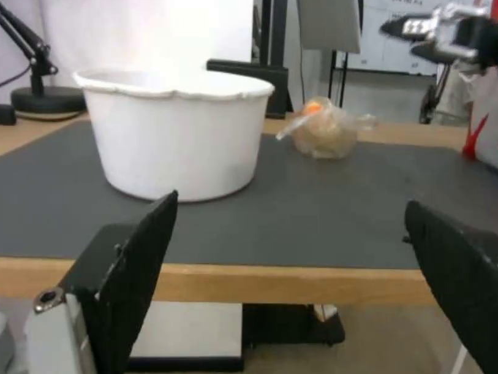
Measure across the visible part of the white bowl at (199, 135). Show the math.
Real span ≈ 17.6 cm
Edges: (95, 134), (259, 136)
Span in the image = √((259 − 95)² + (136 − 134)²) = 164 px
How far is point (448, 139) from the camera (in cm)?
70.2
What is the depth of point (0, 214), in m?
0.274
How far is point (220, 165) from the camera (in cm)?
31.4
